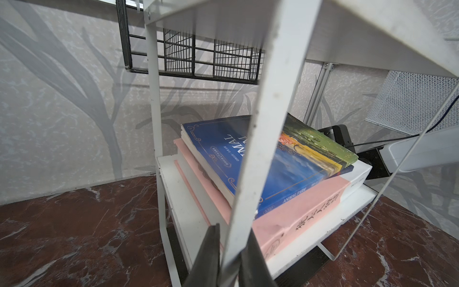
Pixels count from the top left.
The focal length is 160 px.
* **fingertip line-up move for the books at (248, 159):** right by 0.6 cm / up by 6.1 cm
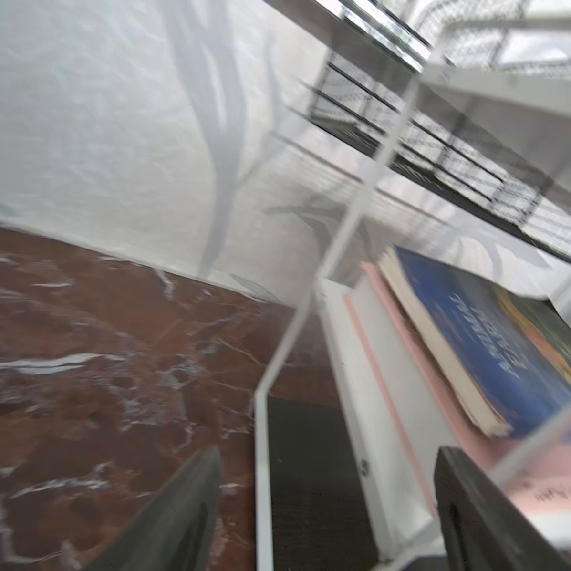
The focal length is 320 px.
* **fingertip line-up move for the thin white leg at (263, 469):** left by 6.1 cm / down by 19.8 cm
